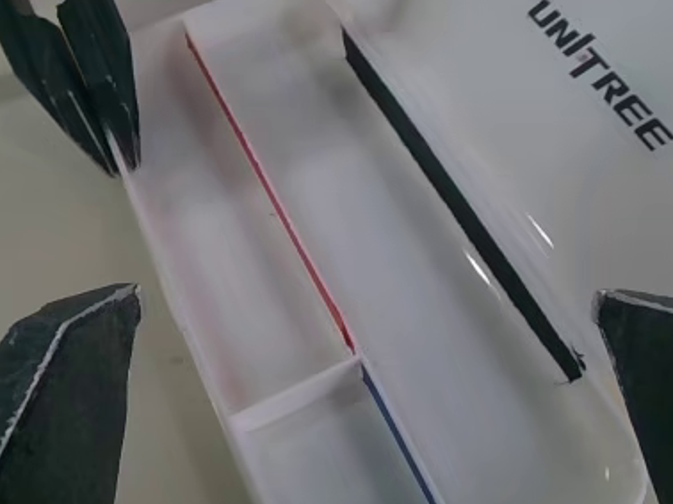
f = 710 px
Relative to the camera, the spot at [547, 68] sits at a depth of 19.1cm.
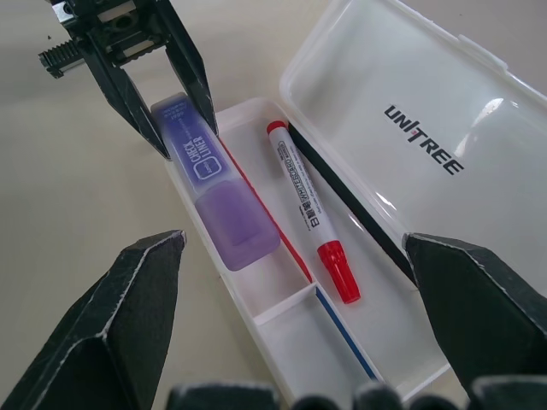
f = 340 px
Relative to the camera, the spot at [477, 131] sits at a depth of 15.6cm.
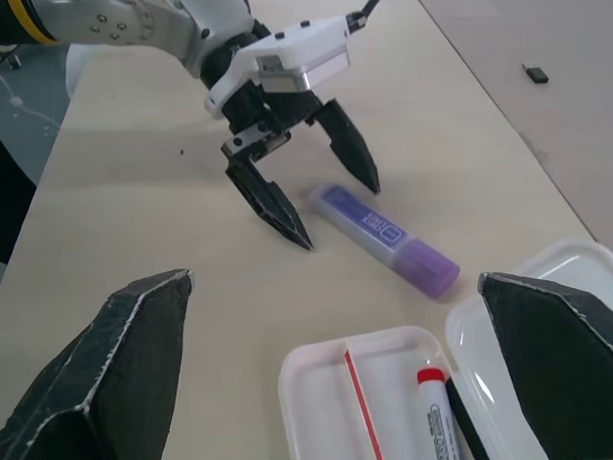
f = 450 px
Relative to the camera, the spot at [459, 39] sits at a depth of 48.9cm.
